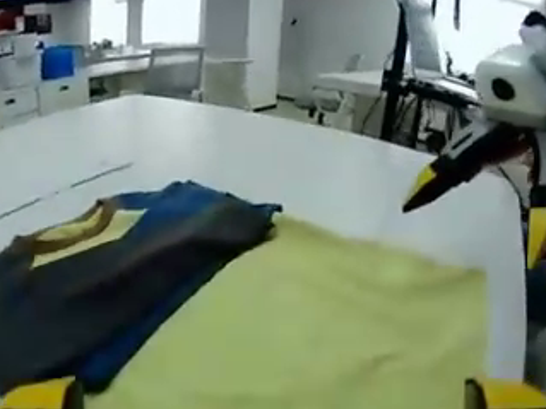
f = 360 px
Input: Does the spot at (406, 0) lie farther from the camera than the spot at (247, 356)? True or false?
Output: true
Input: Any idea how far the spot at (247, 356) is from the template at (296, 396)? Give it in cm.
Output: 4.6 cm
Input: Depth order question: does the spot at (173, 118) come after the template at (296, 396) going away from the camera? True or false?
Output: true
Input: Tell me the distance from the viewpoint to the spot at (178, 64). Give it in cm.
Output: 265.9 cm
